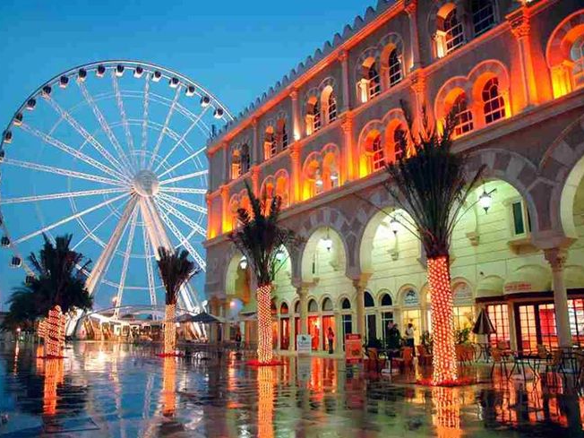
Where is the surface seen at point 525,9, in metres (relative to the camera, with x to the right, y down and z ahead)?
(7.79, -7.00, 18.84)

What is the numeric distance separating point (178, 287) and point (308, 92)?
43.3 ft

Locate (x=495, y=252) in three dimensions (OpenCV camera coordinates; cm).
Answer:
(839, 137, 2321)

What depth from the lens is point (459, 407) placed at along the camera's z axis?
10780mm

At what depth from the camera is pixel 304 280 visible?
29.7m

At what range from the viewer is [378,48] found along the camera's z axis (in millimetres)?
26121

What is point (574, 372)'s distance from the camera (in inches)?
614

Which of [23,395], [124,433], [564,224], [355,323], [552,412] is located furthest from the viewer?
[355,323]

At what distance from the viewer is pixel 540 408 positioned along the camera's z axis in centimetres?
1033

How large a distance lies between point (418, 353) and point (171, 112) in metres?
29.5

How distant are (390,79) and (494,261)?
31.0 feet

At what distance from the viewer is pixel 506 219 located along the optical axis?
2272cm

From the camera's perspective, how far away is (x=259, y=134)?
36026mm

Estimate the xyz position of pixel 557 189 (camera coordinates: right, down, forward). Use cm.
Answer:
(804, -90, 1709)

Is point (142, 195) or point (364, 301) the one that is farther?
point (142, 195)

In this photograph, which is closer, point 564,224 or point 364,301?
point 564,224

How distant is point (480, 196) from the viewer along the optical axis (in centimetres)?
2142

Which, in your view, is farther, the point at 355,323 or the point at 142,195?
the point at 142,195

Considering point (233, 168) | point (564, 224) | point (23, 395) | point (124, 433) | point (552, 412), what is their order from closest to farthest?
point (124, 433), point (552, 412), point (23, 395), point (564, 224), point (233, 168)

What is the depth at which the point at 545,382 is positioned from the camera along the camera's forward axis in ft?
47.7

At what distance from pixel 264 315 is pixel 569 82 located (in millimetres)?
14311

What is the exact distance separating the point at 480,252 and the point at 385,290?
585 centimetres

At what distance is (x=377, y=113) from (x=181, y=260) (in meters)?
14.0
